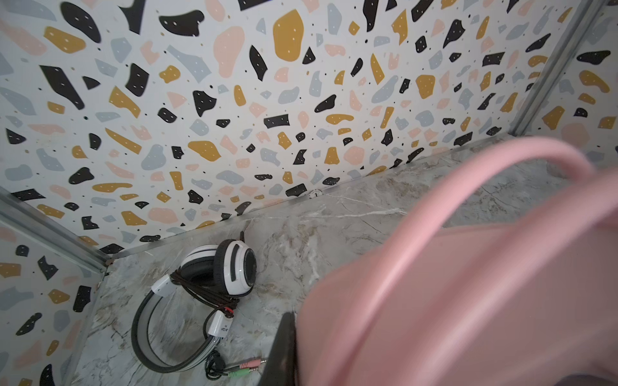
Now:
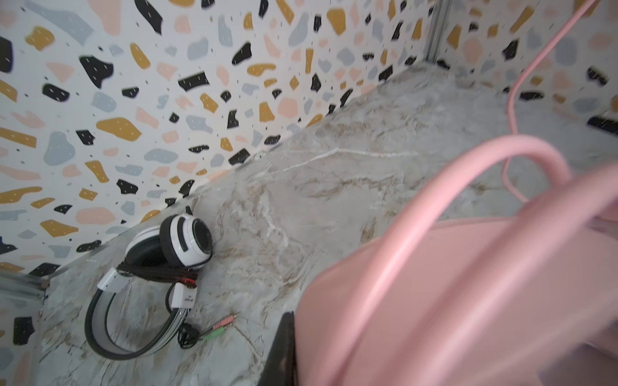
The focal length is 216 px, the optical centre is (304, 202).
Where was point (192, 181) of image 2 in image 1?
[249, 203]
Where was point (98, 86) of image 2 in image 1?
[200, 115]
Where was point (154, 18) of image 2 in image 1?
[260, 68]
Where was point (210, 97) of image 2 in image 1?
[287, 136]
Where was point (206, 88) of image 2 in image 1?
[285, 128]
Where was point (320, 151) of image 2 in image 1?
[378, 206]
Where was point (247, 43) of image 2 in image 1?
[333, 96]
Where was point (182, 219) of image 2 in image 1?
[237, 247]
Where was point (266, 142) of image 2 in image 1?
[324, 182]
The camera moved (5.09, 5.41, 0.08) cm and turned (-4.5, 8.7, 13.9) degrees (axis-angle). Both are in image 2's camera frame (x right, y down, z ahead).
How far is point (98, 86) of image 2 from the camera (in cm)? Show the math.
Match in image 1: (200, 115)
Lens distortion: small, but non-square pixels can throw off triangulation
Depth by eye ~ 35.6 cm
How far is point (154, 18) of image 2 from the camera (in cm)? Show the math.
Match in image 1: (260, 68)
Lens distortion: small, but non-square pixels can throw off triangulation
Depth by eye ~ 34.3 cm
